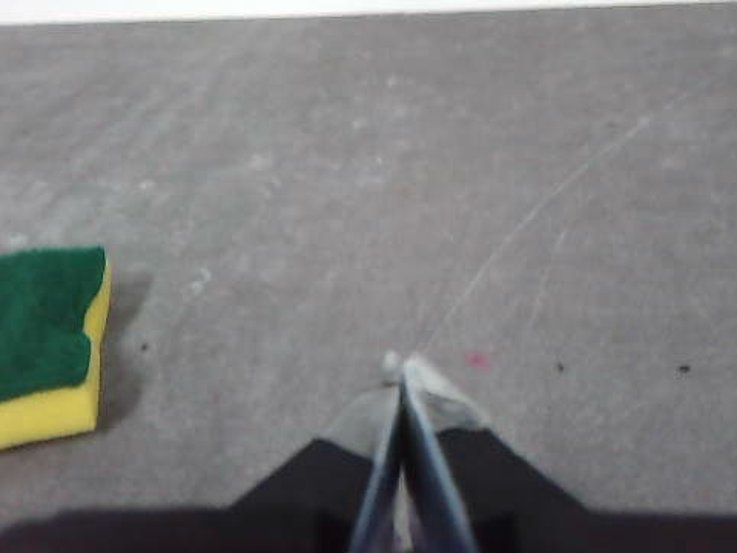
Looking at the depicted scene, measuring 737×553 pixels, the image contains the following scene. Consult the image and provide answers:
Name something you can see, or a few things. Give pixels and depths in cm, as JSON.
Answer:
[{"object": "sponge", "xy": [17, 351], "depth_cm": 29.6}]

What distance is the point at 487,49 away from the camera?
0.630 metres

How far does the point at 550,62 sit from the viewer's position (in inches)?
23.34

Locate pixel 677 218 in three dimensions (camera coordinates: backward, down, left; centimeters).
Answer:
(-39.0, -3.3, -17.8)

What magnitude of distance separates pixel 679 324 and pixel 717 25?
1.458ft

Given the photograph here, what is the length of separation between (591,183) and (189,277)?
249mm

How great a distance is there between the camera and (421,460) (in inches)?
4.15

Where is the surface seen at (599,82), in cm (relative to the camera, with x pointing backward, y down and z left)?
(-55.0, -15.8, -18.8)

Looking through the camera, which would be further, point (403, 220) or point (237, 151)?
point (237, 151)

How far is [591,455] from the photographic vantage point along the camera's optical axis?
271 millimetres

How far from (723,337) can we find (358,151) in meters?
0.270

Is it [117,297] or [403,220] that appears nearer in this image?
[117,297]

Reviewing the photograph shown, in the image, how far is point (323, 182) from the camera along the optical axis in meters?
0.458

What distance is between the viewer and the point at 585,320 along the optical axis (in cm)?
33.1

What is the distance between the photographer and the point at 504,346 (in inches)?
12.68

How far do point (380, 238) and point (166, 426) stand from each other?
0.519 feet

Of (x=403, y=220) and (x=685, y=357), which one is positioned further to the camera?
(x=403, y=220)

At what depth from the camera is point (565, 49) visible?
614 mm
